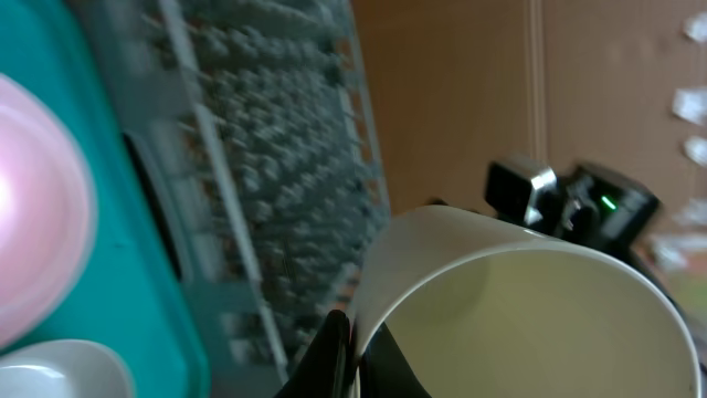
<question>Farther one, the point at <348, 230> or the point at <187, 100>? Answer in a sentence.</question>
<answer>Checking the point at <348, 230> against the point at <187, 100>, the farther from the camera turns out to be the point at <348, 230>.</answer>
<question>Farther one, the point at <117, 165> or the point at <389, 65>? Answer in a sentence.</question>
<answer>Checking the point at <117, 165> against the point at <389, 65>, the farther from the camera turns out to be the point at <389, 65>.</answer>
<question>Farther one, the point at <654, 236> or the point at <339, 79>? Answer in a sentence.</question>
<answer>Checking the point at <654, 236> against the point at <339, 79>, the farther from the camera turns out to be the point at <654, 236>.</answer>
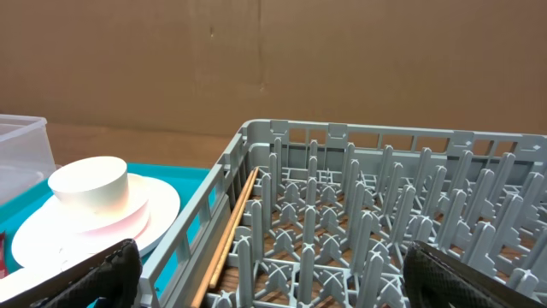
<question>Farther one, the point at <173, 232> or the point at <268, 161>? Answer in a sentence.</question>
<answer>Checking the point at <173, 232> against the point at <268, 161>, the farther from the camera turns out to be the point at <268, 161>.</answer>
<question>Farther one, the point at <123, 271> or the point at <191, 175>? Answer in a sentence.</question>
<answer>Checking the point at <123, 271> against the point at <191, 175>, the farther from the camera turns out to be the point at <191, 175>.</answer>
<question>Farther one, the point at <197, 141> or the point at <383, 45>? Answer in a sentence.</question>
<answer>Checking the point at <197, 141> against the point at <383, 45>, the farther from the camera turns out to be the point at <197, 141>.</answer>
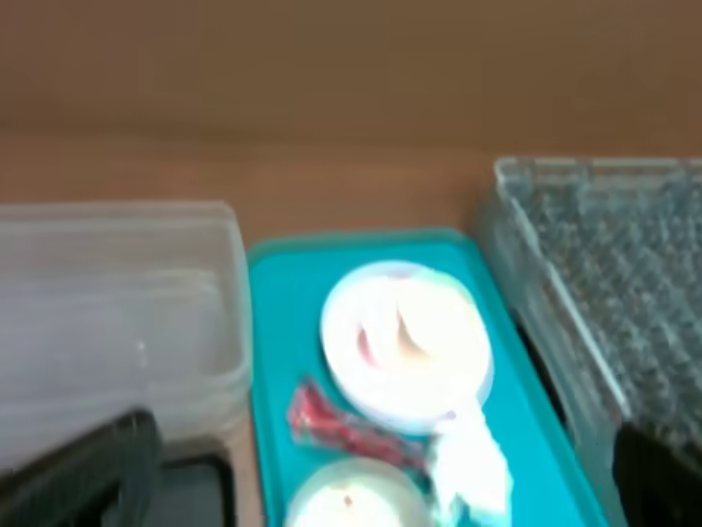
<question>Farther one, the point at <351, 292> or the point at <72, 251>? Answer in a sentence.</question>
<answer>Checking the point at <351, 292> against the point at <72, 251>, the farther from the camera turns out to be the point at <351, 292>.</answer>
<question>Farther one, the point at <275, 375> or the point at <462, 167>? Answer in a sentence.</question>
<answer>Checking the point at <275, 375> against the point at <462, 167>, the farther from the camera turns out to be the point at <462, 167>.</answer>
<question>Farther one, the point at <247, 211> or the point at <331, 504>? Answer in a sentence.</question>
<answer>Checking the point at <247, 211> against the point at <331, 504>, the farther from the camera turns out to be the point at <247, 211>.</answer>
